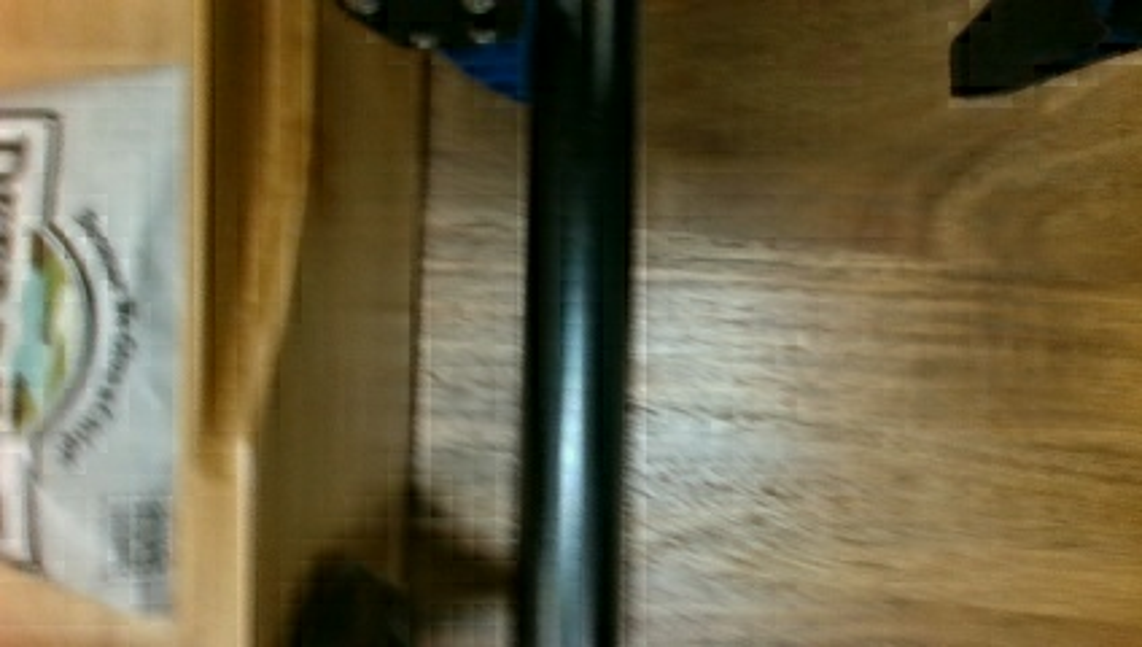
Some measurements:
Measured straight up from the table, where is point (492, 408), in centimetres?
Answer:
Its height is 0.0 cm.
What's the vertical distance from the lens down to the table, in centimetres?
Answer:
The camera is at 22.1 cm.
